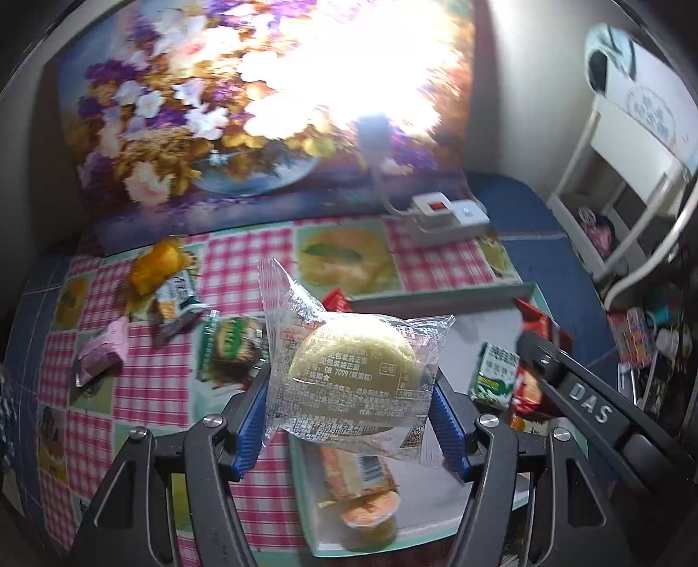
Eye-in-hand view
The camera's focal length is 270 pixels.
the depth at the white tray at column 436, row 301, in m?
The white tray at column 436, row 301 sits about 0.274 metres away.
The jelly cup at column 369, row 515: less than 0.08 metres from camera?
No.
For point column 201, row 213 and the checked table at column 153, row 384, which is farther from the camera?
Point column 201, row 213 sits farther back.
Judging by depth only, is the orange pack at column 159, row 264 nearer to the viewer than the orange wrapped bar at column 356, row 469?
No.
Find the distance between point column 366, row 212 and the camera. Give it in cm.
Its depth is about 35.8 centimetres.
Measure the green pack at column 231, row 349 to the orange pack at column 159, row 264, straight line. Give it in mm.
Looks like 159 millimetres.
